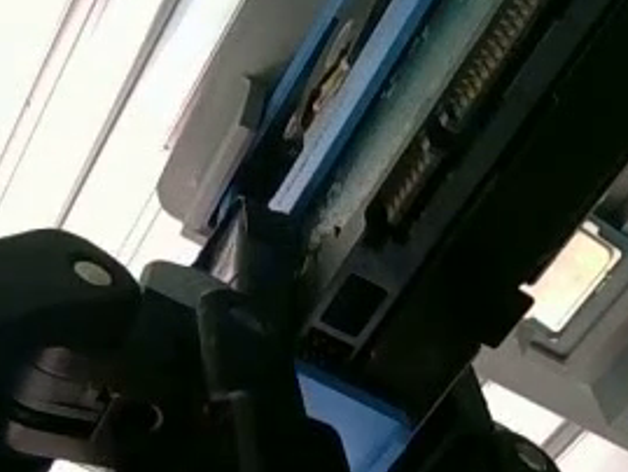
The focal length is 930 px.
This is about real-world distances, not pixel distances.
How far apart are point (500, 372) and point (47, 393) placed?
0.692 ft

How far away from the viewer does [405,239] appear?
0.115 meters

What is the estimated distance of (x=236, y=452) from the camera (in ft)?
0.286

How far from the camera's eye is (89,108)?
26.9 centimetres

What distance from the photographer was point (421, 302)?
11.4 centimetres

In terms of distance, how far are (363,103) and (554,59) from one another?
0.160 feet

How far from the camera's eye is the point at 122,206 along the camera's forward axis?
0.281 meters

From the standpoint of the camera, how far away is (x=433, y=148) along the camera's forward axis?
11.4cm

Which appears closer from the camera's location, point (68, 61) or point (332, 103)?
point (332, 103)

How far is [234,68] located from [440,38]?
0.135 meters

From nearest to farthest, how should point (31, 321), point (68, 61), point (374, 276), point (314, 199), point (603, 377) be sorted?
point (31, 321), point (374, 276), point (314, 199), point (68, 61), point (603, 377)

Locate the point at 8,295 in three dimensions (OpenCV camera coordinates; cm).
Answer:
(-3.2, 0.6, 9.6)

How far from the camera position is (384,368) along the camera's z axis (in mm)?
118

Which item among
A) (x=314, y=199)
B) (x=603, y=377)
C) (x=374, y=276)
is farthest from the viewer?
(x=603, y=377)

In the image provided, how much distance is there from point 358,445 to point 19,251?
0.161ft

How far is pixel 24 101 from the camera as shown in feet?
0.881

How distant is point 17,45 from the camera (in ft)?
0.859

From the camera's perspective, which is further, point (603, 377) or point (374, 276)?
point (603, 377)

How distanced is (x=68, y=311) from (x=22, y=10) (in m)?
0.181

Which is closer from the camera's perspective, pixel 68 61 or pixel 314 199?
pixel 314 199

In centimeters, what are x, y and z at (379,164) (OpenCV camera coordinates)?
(0.9, -0.9, 12.7)

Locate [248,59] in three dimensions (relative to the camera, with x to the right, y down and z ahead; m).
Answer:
(-0.018, -0.047, 0.256)

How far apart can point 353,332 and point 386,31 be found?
54 millimetres
